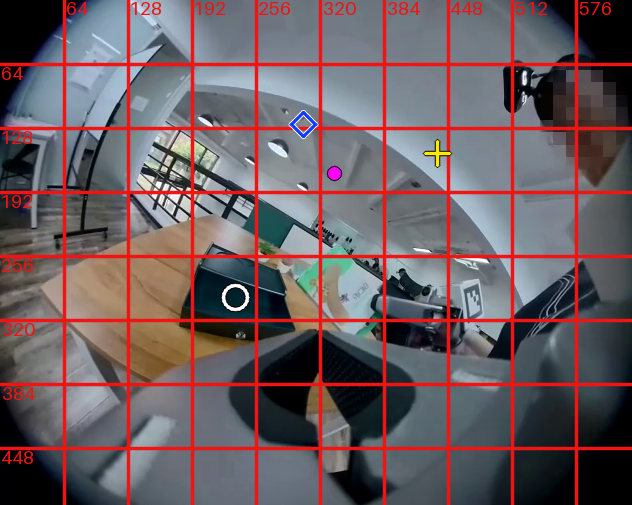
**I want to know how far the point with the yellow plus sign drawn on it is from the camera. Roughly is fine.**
around 1.2 metres

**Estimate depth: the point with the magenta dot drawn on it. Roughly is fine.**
around 5.8 metres

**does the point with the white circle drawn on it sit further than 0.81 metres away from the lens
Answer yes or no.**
no

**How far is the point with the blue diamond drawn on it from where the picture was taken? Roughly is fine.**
around 3.5 metres

